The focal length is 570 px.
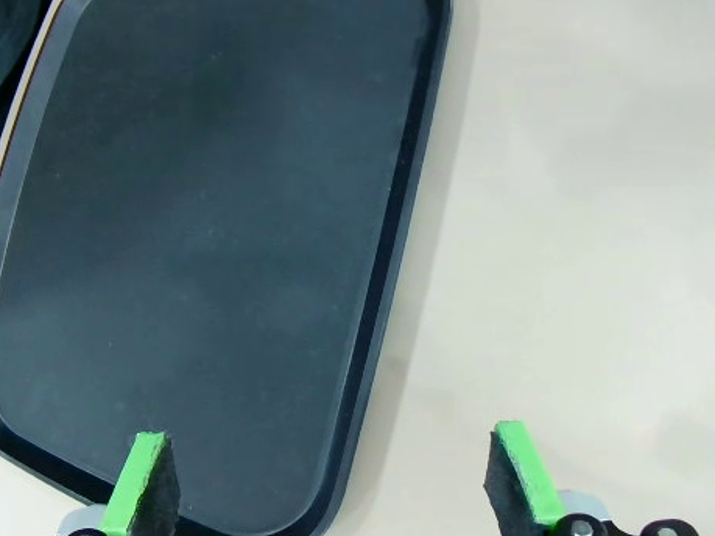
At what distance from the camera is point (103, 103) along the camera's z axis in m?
0.31

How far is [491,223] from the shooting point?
0.25 m

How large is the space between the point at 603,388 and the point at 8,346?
1.115 feet

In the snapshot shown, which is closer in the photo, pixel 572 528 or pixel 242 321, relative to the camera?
pixel 572 528

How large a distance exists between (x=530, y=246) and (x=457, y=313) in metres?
0.04

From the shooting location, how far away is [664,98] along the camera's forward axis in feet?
0.79

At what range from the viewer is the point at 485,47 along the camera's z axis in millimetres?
265

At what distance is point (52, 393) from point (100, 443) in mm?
46

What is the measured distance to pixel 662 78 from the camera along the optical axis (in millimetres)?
242

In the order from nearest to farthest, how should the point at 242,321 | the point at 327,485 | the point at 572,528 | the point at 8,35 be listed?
the point at 572,528
the point at 327,485
the point at 242,321
the point at 8,35

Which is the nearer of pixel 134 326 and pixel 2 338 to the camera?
pixel 134 326

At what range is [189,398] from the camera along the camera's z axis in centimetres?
27.3

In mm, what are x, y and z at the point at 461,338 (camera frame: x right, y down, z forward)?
(47, 32, 251)

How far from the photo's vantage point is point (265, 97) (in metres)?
0.29

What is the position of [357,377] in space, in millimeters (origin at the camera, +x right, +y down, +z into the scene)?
(0, 49, 250)

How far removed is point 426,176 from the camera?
26.4 centimetres

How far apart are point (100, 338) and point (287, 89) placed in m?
0.17
